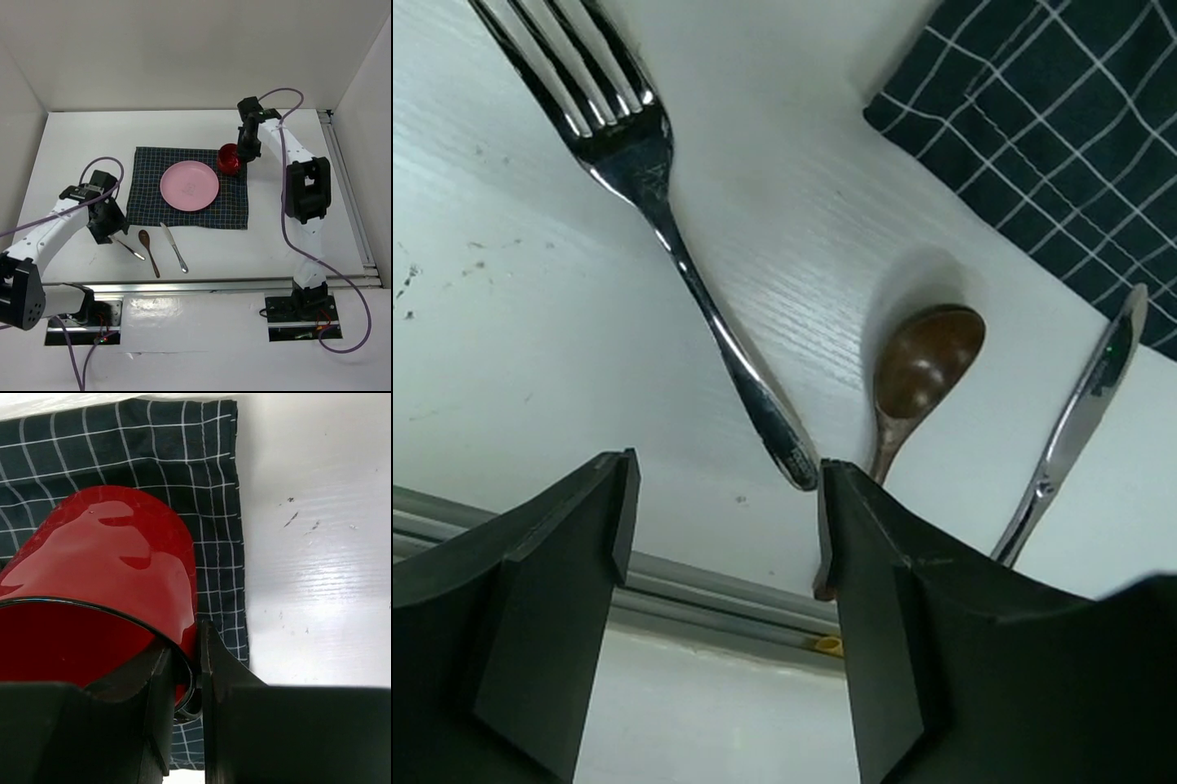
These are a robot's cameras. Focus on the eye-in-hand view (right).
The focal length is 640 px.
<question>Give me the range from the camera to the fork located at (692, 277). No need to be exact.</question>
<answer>Close to 7 in.</answer>
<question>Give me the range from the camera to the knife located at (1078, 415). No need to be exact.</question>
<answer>Close to 10 in.</answer>
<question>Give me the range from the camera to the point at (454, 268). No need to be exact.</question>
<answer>Close to 7 in.</answer>
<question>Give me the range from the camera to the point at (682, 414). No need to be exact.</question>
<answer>Close to 9 in.</answer>
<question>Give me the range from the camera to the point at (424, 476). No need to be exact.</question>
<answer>Close to 9 in.</answer>
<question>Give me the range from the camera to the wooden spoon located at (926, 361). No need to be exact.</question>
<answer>Close to 8 in.</answer>
